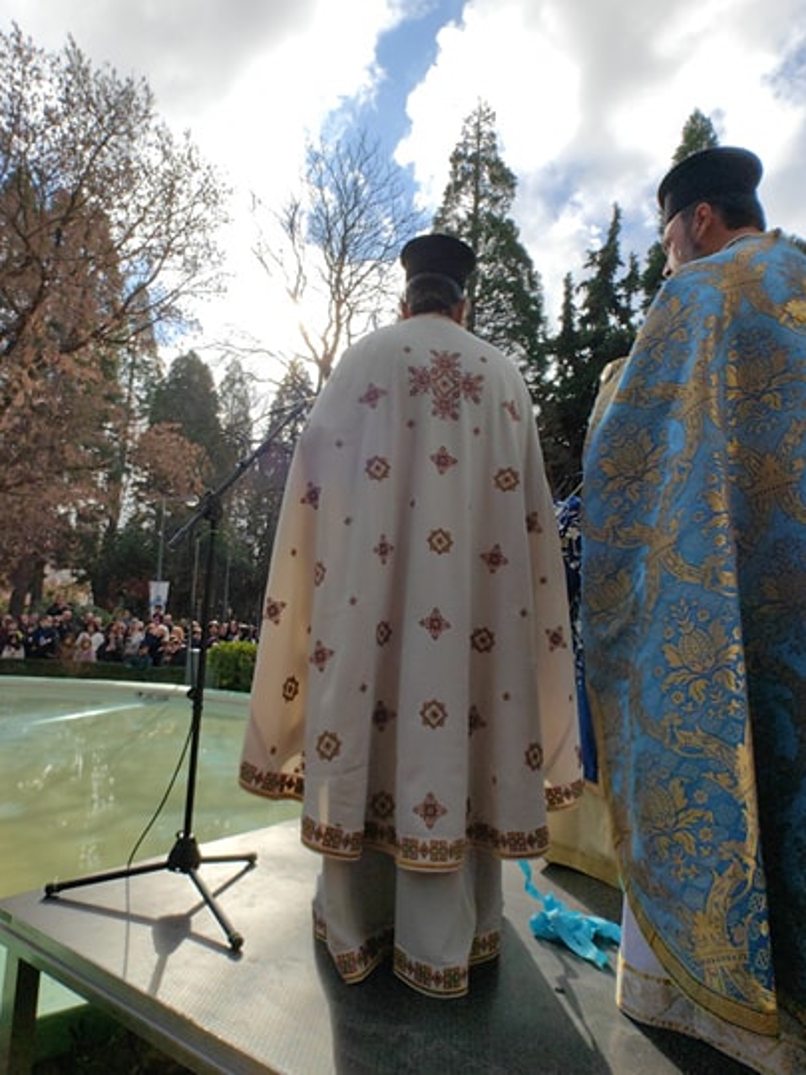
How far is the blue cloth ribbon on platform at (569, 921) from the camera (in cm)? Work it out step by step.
Endpoints: (519, 867), (621, 936)
True span ≈ 26.9 cm
Apparent span = sqrt((621 - 519)^2 + (936 - 867)^2) = 123 px
Focal length ≈ 700 px
Depth = focal length * true span / apparent span = 700 * 26.9 / 123 = 153.1 cm
